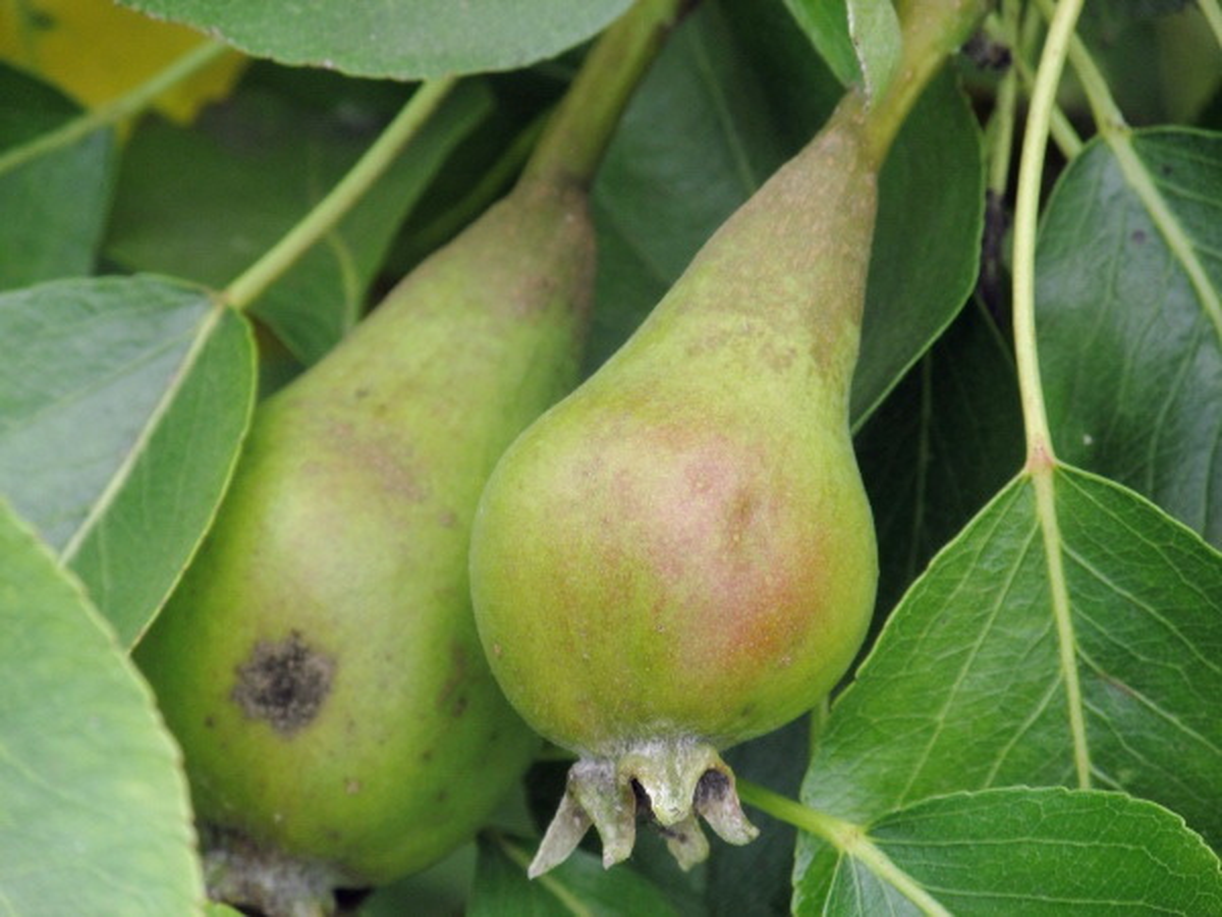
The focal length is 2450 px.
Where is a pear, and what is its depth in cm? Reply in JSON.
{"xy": [697, 518], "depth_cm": 20.7}
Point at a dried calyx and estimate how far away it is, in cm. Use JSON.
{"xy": [648, 799], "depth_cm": 21.6}
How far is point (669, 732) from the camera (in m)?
0.213
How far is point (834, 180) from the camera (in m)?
0.236
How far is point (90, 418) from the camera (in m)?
0.249
